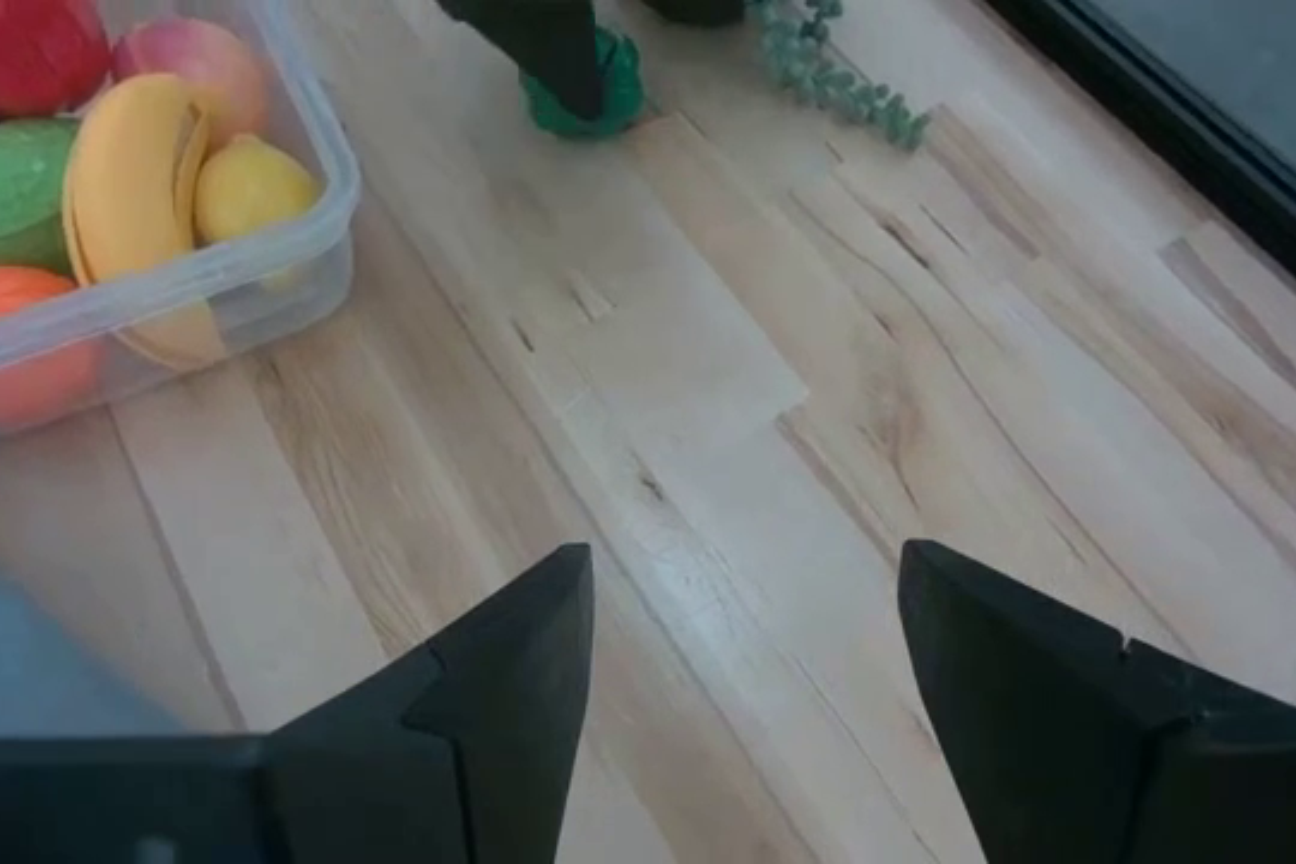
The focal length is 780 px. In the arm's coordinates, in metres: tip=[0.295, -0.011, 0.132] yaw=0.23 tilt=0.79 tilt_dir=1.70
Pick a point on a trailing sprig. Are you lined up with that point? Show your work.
Trailing sprig: pixel (824, 85)
Spot straight below the gripper: (663, 692)
Gap right in the image: about 0.072 m
Gap up in the image: about 0.268 m
Image right, in the arm's axes = (cos(yaw), sin(yaw)) = (cos(0.23), sin(0.23)) = (0.974, 0.228)
Image up, in the arm's axes = (-sin(yaw), cos(yaw)) = (-0.228, 0.974)
Move = gap right * image right + gap up * image up = 0.072 * (0.974, 0.228) + 0.268 * (-0.228, 0.974) = (0.009, 0.277) m
New position = tip + move = (0.295, -0.011) + (0.009, 0.277) = (0.304, 0.266) m
Distance to move = sqrt(0.009^2 + 0.277^2) = 0.277 m
Lined up (within 0.02 m)? 0.277 >= 0.02, so no
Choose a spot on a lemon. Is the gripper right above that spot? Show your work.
Lemon: pixel (258, 190)
Spot straight below the gripper: (663, 692)
Gap right in the image: about -0.144 m
Gap up in the image: about 0.159 m
Image right, in the arm's axes = (cos(yaw), sin(yaw)) = (cos(0.23), sin(0.23)) = (0.974, 0.228)
Image up, in the arm's axes = (-sin(yaw), cos(yaw)) = (-0.228, 0.974)
Move = gap right * image right + gap up * image up = -0.144 * (0.974, 0.228) + 0.159 * (-0.228, 0.974) = (-0.177, 0.122) m
New position = tip + move = (0.295, -0.011) + (-0.177, 0.122) = (0.118, 0.111) m
Distance to move = sqrt((-0.177)^2 + 0.122^2) = 0.215 m
Lined up (within 0.02 m)? 0.215 >= 0.02, so no
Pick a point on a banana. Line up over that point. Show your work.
Banana: pixel (140, 142)
Spot straight below the gripper: (663, 692)
Gap right in the image: about -0.172 m
Gap up in the image: about 0.158 m
Image right, in the arm's axes = (cos(yaw), sin(yaw)) = (cos(0.23), sin(0.23)) = (0.974, 0.228)
Image up, in the arm's axes = (-sin(yaw), cos(yaw)) = (-0.228, 0.974)
Move = gap right * image right + gap up * image up = -0.172 * (0.974, 0.228) + 0.158 * (-0.228, 0.974) = (-0.204, 0.115) m
New position = tip + move = (0.295, -0.011) + (-0.204, 0.115) = (0.091, 0.104) m
Distance to move = sqrt((-0.204)^2 + 0.115^2) = 0.234 m
Lined up before moving (within 0.02 m)? 0.234 >= 0.02, so no
